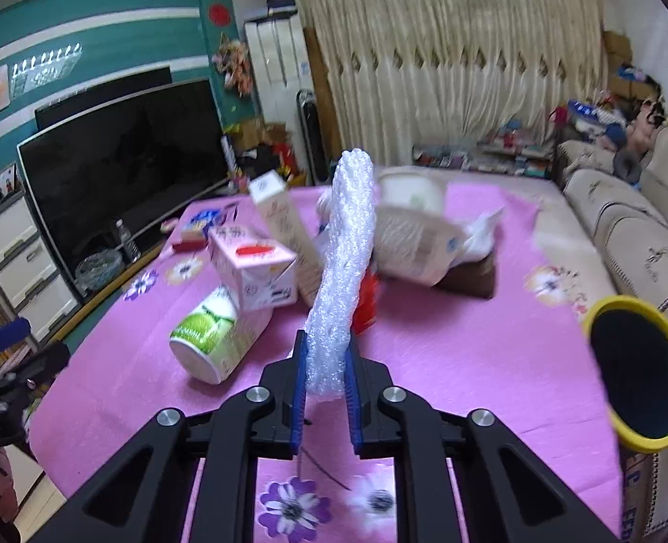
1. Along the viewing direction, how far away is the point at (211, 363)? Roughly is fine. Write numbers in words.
twenty centimetres
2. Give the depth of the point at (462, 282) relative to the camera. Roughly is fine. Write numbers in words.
twenty-six centimetres
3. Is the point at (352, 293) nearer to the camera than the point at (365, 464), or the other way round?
the point at (352, 293)
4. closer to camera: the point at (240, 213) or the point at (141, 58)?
the point at (240, 213)
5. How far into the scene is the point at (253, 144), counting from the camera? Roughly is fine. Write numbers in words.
two hundred two centimetres
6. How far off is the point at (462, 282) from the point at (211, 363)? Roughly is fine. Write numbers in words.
twenty-three centimetres
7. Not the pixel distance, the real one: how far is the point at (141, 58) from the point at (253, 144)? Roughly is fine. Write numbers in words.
one hundred sixteen centimetres
